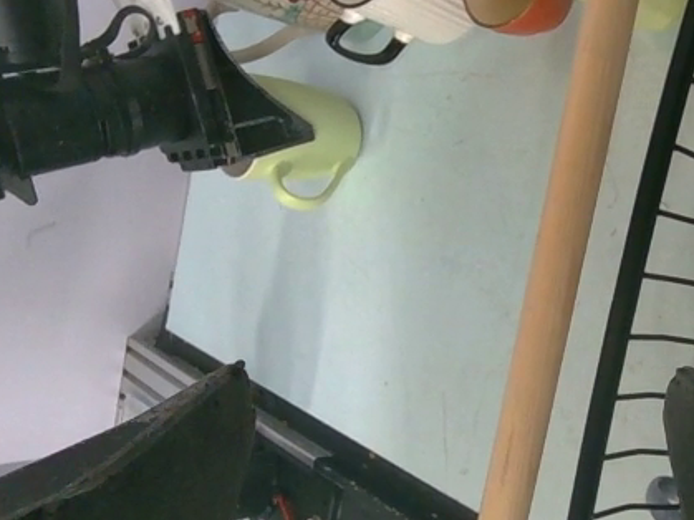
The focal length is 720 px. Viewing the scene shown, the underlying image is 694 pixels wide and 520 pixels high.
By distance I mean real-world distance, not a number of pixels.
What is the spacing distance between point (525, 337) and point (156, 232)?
0.725 meters

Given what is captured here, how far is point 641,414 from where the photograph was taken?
414 mm

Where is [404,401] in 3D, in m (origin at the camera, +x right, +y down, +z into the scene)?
(0.047, 0.113, 0.567)

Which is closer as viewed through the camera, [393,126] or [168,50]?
[168,50]

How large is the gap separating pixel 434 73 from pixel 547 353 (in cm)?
36.4

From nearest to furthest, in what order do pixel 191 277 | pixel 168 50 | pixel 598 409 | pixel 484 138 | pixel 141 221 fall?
pixel 598 409
pixel 168 50
pixel 484 138
pixel 191 277
pixel 141 221

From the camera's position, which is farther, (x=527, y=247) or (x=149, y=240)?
(x=149, y=240)

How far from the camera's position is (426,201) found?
56.1cm

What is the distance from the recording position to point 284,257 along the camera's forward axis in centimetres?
69.6

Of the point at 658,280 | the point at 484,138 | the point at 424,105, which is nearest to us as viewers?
the point at 658,280

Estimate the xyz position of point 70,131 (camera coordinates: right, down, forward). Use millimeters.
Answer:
(-156, -73, 443)

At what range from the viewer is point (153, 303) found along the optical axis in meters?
0.931

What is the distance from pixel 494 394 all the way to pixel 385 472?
0.446 ft

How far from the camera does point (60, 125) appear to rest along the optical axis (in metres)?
0.439

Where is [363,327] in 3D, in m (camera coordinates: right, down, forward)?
(0.016, 0.057, 0.608)

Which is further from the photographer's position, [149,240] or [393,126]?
[149,240]

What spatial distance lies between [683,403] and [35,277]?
0.813m

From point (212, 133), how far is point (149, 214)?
17.53 inches

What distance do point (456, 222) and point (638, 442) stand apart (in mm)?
211

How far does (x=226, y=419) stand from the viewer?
13.4 cm

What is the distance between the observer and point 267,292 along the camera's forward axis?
2.341 feet

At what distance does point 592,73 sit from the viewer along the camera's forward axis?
0.239 metres

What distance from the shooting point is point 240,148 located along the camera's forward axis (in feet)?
1.679
